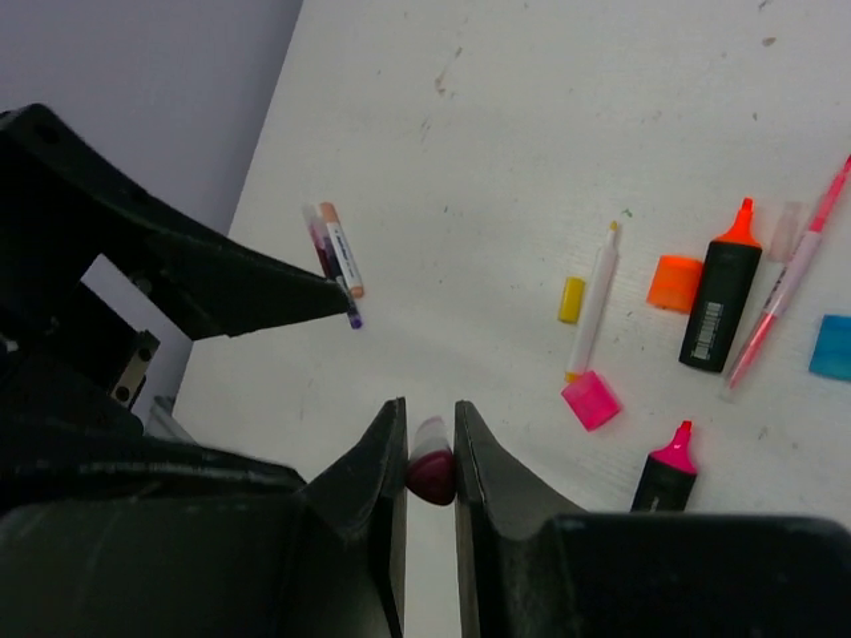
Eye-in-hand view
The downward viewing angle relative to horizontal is 49°.
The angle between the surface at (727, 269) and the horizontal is 6°.
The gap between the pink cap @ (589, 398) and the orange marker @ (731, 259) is 4.6 cm.
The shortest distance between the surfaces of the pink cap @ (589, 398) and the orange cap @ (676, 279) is 5.5 cm.
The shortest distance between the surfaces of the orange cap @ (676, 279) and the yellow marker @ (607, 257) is 2.9 cm.
